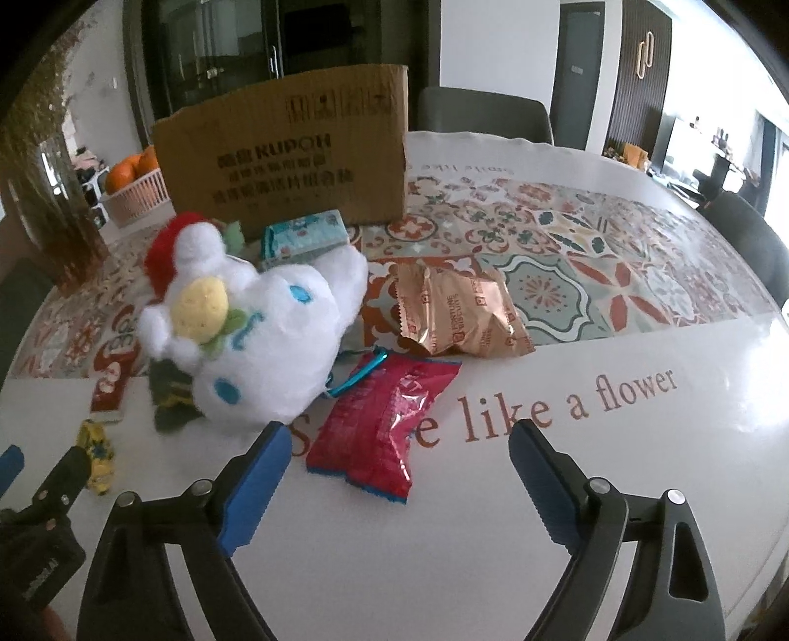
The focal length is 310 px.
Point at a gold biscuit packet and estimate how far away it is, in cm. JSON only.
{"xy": [459, 315], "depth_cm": 16.5}
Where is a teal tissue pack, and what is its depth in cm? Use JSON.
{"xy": [305, 235], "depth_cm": 22.1}
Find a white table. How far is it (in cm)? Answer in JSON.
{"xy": [494, 542], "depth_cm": 11.5}
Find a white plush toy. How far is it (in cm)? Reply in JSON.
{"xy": [266, 335], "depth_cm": 10.8}
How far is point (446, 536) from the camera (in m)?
0.118
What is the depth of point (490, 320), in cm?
16.6
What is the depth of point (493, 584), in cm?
10.1
